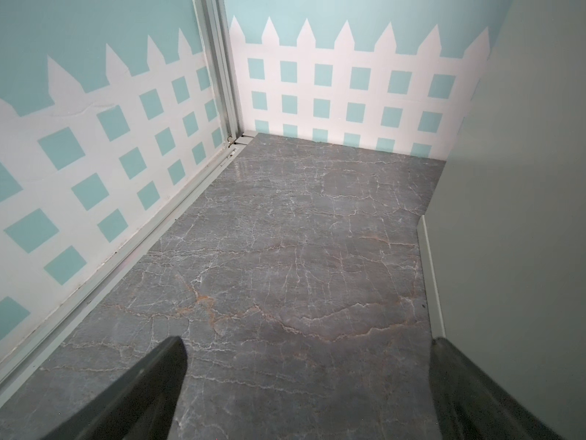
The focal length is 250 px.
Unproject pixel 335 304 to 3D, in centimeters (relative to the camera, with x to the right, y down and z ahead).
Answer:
(3.8, 6.9, 21.8)

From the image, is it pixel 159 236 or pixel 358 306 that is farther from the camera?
pixel 159 236

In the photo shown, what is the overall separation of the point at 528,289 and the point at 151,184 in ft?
1.337

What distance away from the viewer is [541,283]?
0.099 metres

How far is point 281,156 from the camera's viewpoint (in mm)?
395

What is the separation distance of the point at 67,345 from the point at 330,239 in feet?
0.784

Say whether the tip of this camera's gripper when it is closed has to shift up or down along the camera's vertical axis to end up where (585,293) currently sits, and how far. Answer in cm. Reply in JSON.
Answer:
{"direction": "up", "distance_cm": 2.4}

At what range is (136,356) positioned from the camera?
19.5cm

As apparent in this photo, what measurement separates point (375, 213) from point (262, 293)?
0.162 meters

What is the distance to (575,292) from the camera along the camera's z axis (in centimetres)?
8.4

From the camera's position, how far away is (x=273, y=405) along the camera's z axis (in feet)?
0.556

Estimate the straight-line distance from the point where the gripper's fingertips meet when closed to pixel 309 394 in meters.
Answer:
0.101

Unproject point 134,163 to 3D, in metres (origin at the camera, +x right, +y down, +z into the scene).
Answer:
(-0.206, -0.069, 0.330)

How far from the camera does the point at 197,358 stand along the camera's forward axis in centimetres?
19.3

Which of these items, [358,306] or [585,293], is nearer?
[585,293]

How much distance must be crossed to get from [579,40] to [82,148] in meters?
0.385

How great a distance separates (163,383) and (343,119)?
42.5 centimetres

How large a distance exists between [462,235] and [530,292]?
7.3 centimetres

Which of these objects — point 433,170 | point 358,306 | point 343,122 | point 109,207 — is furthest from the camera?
point 343,122

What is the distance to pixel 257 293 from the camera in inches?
8.98

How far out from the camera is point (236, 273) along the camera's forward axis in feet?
0.800

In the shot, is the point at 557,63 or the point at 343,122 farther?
the point at 343,122

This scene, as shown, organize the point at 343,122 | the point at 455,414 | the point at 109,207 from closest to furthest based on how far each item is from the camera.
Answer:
the point at 455,414 → the point at 109,207 → the point at 343,122

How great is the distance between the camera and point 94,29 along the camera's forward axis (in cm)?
25.6

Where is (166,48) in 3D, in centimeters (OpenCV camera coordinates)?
(-17.2, -21.9, 33.7)

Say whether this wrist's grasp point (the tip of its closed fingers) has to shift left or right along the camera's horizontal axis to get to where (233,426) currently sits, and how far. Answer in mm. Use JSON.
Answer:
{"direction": "left", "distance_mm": 42}

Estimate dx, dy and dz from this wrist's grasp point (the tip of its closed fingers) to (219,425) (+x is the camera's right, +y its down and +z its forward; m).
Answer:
(-0.050, 0.075, 0.069)
